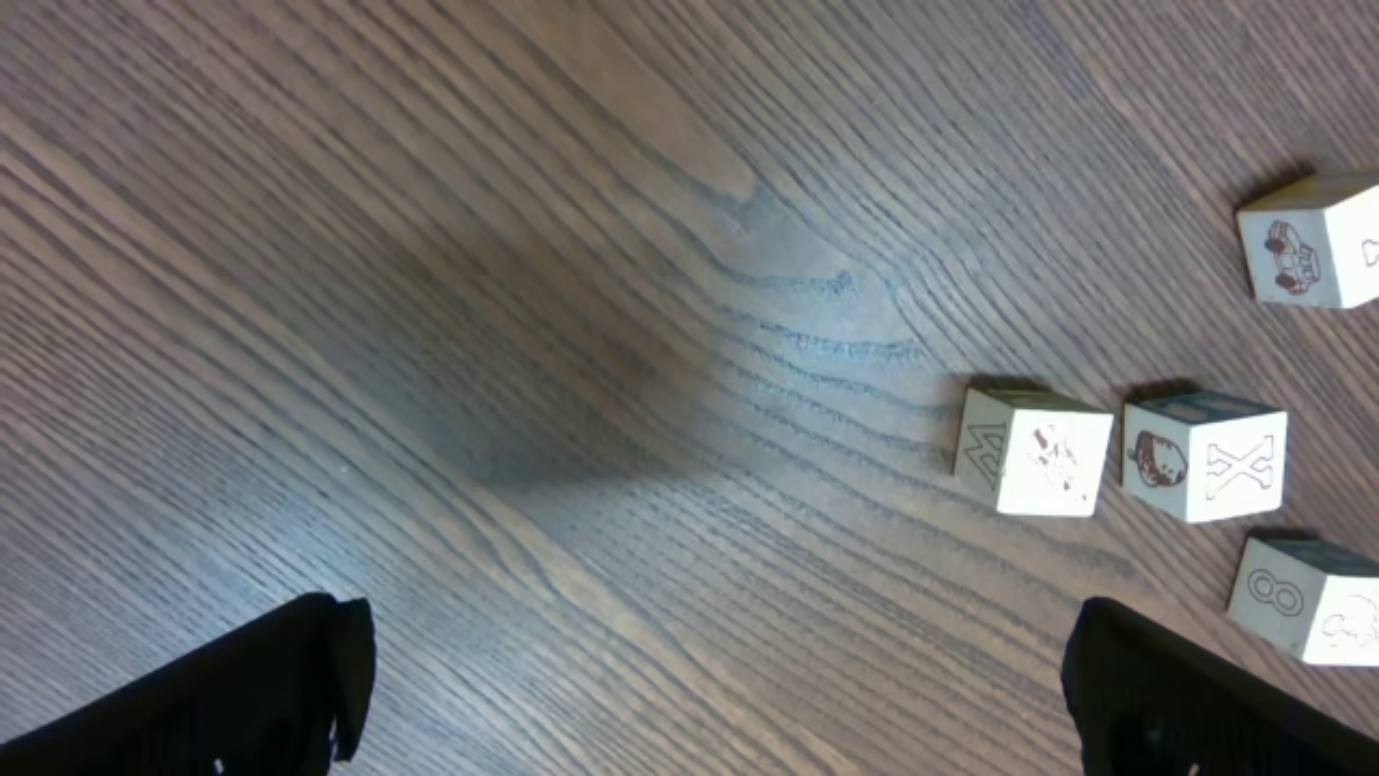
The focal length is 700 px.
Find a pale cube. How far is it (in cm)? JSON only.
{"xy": [1308, 227], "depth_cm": 19.4}
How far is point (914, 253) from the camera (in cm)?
21.2
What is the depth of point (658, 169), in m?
0.200
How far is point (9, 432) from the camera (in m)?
0.197
